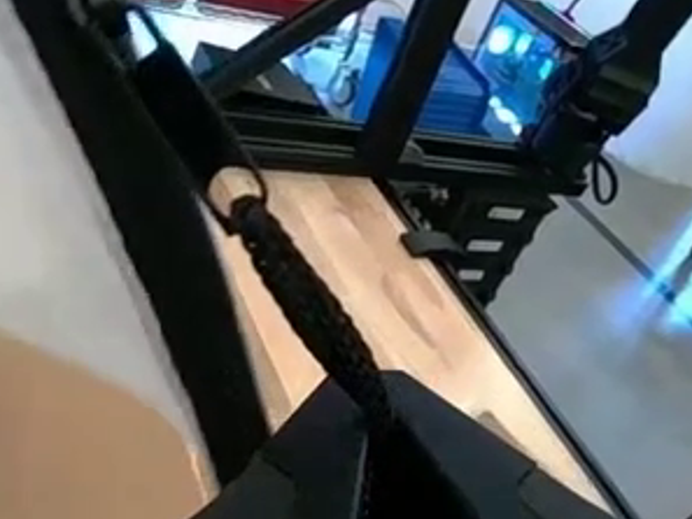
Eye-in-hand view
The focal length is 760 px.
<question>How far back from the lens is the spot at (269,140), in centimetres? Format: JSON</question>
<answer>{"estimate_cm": 65.7}</answer>
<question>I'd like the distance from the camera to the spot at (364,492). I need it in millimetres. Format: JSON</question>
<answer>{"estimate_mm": 74}</answer>
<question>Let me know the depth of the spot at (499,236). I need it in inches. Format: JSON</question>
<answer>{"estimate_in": 31.9}</answer>
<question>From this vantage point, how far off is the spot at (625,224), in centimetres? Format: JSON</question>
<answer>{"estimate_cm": 288.6}</answer>
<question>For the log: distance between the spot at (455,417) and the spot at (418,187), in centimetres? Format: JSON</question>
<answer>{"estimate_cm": 65.5}</answer>
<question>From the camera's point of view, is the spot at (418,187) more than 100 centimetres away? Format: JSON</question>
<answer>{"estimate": false}</answer>
